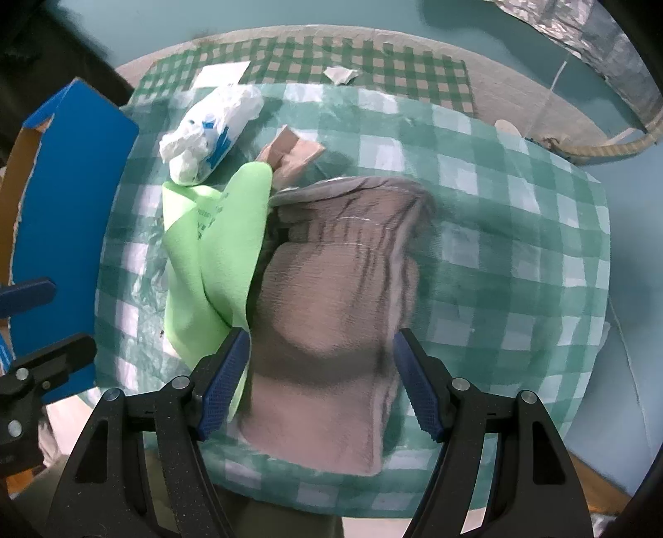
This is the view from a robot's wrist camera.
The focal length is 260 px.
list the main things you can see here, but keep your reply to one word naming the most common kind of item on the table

cloths

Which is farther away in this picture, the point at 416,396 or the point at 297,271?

the point at 297,271

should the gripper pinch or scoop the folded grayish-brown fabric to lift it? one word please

pinch

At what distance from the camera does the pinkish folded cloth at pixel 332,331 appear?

around 112 mm

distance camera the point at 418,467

around 156 mm

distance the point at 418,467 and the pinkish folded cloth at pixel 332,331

around 166 mm

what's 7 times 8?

7 times 8 is 56.

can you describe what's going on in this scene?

a round table covered with a green and white checked cloth holds a bright green cloth, a folded grayish-brown cloth and a crumpled white plastic bag. a blue box stands at the left, and black gripper jaws with dark blue pads reach in from the bottom.

